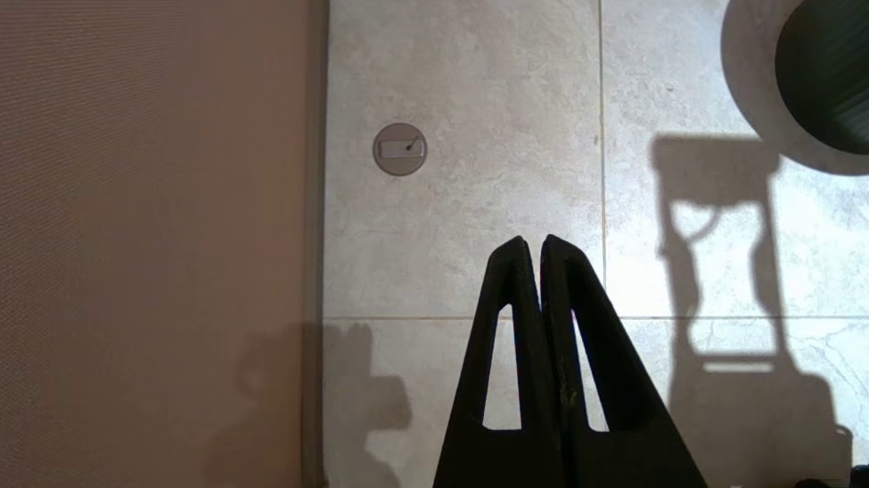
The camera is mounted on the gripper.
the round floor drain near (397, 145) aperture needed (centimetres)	5.8
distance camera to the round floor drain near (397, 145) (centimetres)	62.9
